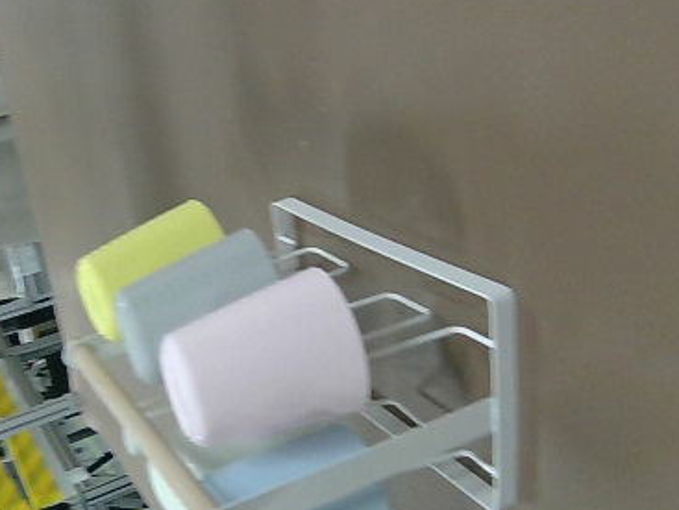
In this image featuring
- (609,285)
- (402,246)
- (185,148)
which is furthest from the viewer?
(185,148)

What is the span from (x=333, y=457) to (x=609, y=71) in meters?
0.23

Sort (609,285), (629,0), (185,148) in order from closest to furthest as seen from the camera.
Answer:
(629,0), (609,285), (185,148)

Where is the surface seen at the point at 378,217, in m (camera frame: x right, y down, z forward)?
(0.023, -0.022, 0.515)

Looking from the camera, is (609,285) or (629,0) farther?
(609,285)

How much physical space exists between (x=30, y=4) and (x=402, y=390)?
838mm

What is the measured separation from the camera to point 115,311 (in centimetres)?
46.7

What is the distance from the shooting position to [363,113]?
0.50m

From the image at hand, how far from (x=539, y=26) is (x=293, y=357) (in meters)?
0.17

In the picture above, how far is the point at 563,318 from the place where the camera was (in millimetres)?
403

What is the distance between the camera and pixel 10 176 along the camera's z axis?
81.42 inches

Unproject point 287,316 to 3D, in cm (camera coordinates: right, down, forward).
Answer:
(-2.4, 2.9, 39.6)

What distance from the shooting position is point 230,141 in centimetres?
67.0

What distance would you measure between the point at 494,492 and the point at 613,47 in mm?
244

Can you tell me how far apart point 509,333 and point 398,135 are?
0.12m

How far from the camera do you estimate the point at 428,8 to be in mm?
423

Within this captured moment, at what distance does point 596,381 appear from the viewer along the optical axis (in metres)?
0.40

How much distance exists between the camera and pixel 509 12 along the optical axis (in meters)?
0.38

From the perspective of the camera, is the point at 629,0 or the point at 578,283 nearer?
the point at 629,0

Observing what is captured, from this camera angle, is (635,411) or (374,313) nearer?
(635,411)

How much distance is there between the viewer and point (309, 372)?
394mm

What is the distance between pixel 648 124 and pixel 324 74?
0.23 metres

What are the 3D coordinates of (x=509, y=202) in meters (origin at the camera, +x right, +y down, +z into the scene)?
(0.079, -0.024, 0.412)
